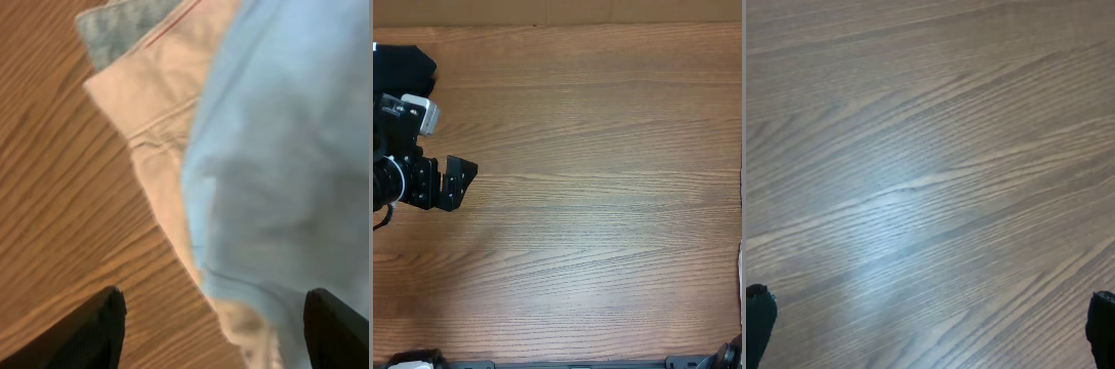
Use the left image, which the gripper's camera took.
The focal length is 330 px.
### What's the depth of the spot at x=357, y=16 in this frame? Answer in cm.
Looks like 15.3 cm.

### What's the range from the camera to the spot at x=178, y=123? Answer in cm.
The spot at x=178, y=123 sits about 18.4 cm away.

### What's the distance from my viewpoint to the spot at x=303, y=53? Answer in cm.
Close to 16.3 cm.

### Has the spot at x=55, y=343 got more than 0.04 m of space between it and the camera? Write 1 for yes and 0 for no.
1

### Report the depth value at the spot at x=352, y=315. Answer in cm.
Its depth is about 7.1 cm.

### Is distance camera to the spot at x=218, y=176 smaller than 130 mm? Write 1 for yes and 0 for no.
0

